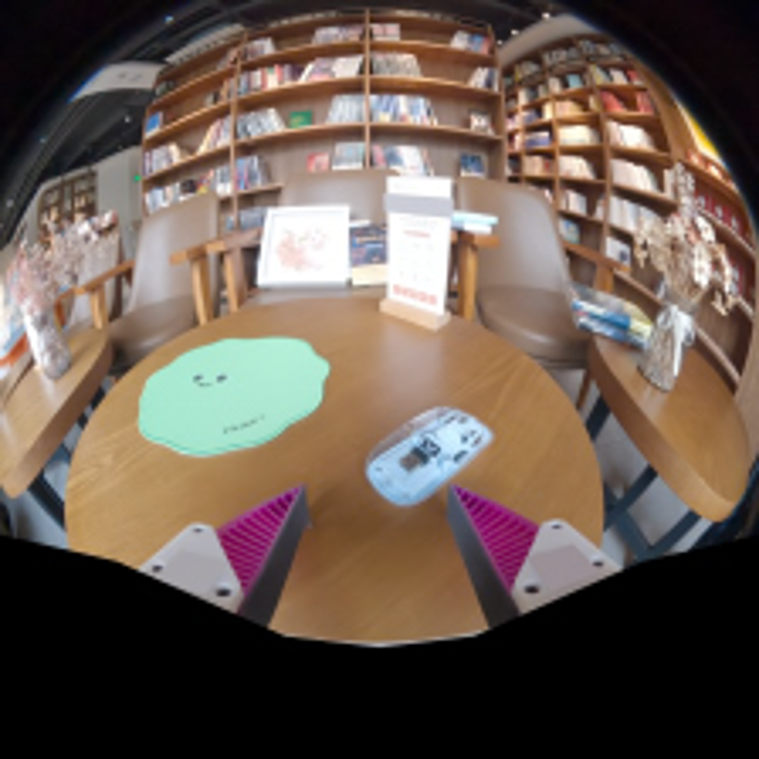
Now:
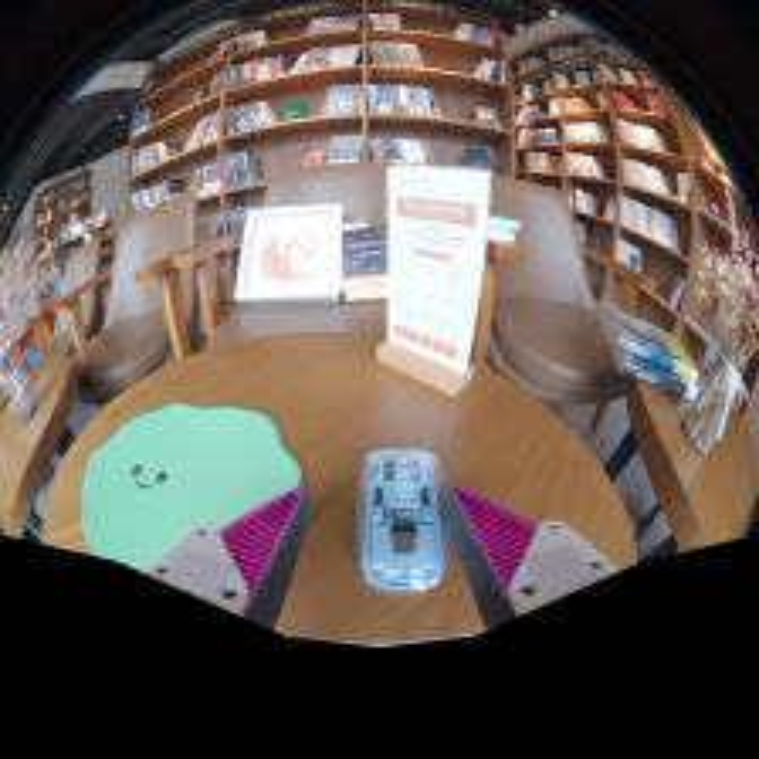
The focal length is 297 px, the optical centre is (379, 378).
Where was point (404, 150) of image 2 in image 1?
[403, 156]
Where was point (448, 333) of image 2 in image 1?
[429, 286]
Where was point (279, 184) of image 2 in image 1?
[293, 187]
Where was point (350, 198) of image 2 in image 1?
[356, 199]
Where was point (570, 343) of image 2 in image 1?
[545, 318]
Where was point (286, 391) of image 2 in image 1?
[315, 328]
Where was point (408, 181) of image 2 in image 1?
[402, 185]
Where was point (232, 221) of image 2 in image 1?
[242, 221]
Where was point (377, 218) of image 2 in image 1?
[379, 217]
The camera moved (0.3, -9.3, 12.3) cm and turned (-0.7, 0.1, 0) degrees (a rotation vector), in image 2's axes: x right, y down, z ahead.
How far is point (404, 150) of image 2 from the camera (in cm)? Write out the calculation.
Same point in image 1: (403, 156)
Lens distortion: too large to triangulate
Depth ≈ 130.9 cm
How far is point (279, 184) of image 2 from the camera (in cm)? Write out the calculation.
Same point in image 1: (293, 187)
Lens distortion: too large to triangulate
Depth ≈ 75.7 cm
